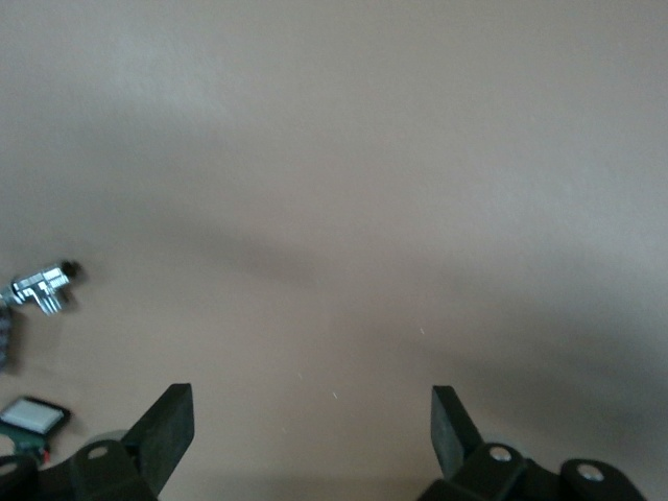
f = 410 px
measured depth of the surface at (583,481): 9.3 cm
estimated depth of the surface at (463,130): 30.7 cm
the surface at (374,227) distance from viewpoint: 32.5 cm
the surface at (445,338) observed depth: 34.1 cm
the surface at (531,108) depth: 30.1 cm
